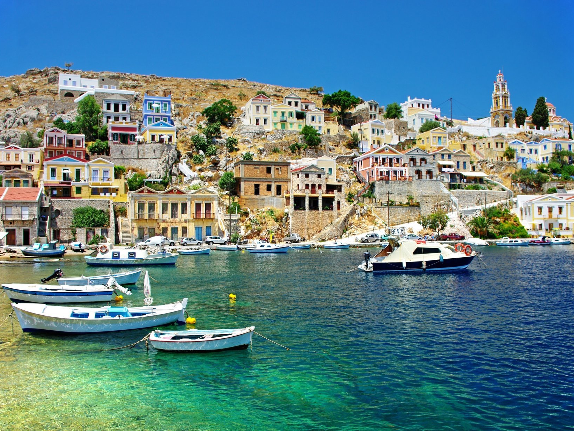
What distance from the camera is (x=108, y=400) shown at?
40.4 feet

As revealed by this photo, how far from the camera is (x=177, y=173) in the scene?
70.1 meters

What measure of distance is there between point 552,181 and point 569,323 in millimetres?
70273

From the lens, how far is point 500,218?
71300 mm

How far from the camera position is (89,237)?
2255 inches

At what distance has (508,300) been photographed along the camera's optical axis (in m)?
26.4

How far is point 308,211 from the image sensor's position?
64.3 meters

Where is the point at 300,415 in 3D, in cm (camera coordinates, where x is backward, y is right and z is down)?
(-1164, 33, 506)

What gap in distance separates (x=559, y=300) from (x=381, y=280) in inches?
447

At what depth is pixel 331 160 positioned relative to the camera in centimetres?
7263

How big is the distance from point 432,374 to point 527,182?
252ft

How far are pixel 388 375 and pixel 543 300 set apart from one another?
16.4 m

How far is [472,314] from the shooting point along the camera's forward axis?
22658 millimetres

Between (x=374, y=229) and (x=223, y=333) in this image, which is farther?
(x=374, y=229)

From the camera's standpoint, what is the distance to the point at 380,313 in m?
22.8

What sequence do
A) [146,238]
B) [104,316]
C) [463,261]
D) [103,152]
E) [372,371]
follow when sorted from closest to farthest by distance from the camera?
1. [372,371]
2. [104,316]
3. [463,261]
4. [146,238]
5. [103,152]

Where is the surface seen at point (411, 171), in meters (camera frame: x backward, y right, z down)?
(-75.27, 20.15, -7.14)

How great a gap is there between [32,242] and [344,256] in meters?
37.4

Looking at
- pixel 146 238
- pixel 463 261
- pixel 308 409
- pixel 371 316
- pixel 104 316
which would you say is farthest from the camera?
pixel 146 238

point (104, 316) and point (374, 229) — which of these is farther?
point (374, 229)

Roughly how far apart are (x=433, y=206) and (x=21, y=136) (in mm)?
67802

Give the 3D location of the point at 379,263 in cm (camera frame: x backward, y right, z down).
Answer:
(-3772, 754, 393)

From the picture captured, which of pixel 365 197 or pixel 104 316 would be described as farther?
pixel 365 197
